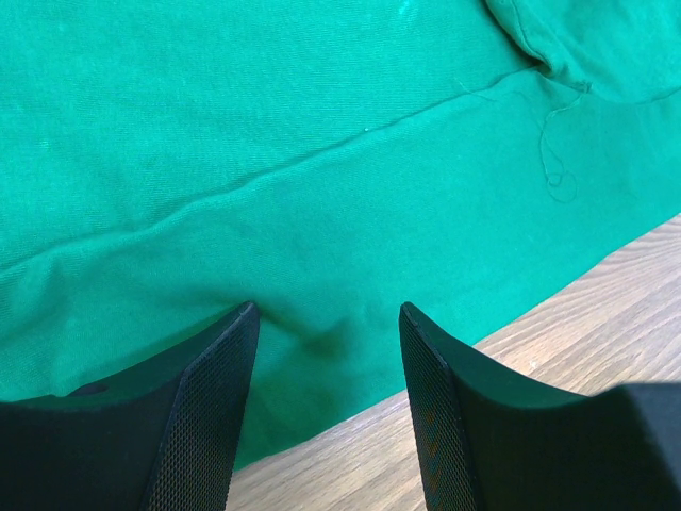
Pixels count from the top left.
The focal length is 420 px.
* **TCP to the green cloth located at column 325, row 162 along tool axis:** 6 centimeters
